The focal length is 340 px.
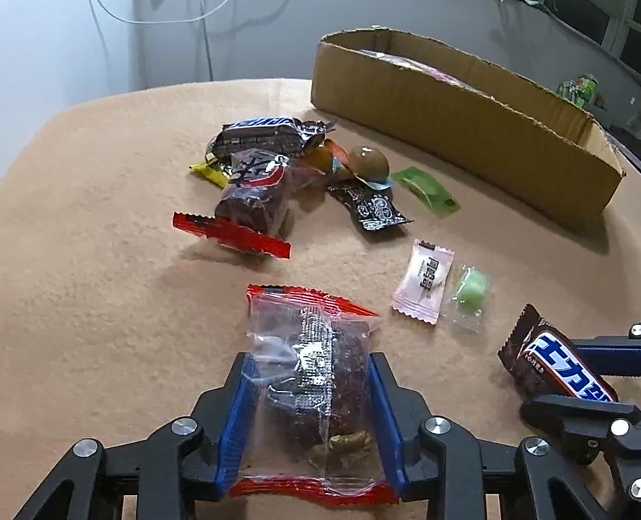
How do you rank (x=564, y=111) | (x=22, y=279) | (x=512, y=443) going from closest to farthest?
(x=512, y=443) < (x=22, y=279) < (x=564, y=111)

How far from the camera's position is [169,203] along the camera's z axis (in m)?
0.176

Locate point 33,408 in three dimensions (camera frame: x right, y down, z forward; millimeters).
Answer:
(-116, 59, 90)

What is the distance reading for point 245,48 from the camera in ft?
2.013

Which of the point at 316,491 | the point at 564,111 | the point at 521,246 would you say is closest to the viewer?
the point at 316,491

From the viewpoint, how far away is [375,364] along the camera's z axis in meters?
0.102

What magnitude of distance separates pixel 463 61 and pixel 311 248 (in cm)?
30.9

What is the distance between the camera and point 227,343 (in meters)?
0.126

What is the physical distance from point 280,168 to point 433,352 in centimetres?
10.6

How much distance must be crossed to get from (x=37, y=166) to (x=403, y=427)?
30.3cm

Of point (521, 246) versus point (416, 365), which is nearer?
point (416, 365)

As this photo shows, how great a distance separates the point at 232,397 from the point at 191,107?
264 millimetres

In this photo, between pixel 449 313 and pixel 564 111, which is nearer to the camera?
pixel 449 313

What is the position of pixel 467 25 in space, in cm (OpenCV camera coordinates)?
(35.3, -56.3, 61.2)

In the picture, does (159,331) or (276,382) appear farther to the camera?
(159,331)

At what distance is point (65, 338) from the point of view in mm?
114

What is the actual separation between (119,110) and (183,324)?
10.04 inches

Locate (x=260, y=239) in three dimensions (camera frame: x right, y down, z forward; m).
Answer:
(-0.025, -0.009, 0.141)

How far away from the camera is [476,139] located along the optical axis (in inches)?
8.28

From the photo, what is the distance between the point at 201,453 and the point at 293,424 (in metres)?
0.028

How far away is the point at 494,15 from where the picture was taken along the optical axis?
0.587 metres

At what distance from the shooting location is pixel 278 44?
0.620 meters

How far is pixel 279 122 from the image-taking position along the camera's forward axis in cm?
18.1
